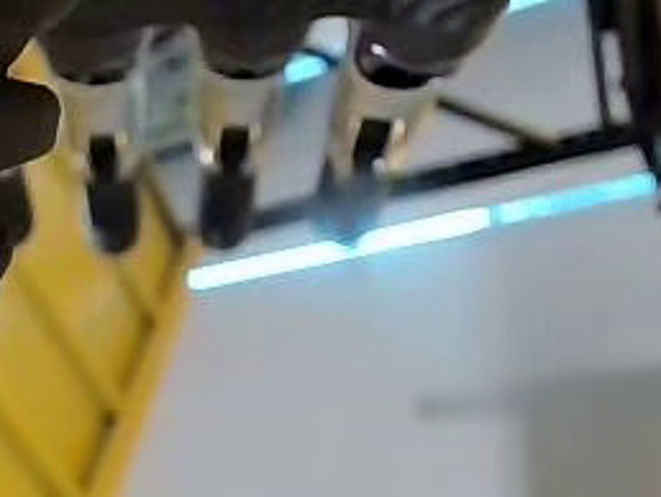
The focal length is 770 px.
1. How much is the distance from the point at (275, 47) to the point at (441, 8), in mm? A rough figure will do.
23
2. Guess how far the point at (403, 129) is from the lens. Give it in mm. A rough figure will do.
165
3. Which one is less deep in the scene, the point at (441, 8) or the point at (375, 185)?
point at (441, 8)
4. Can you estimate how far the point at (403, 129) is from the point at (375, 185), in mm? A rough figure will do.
15
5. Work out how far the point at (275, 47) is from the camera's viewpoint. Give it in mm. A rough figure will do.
112
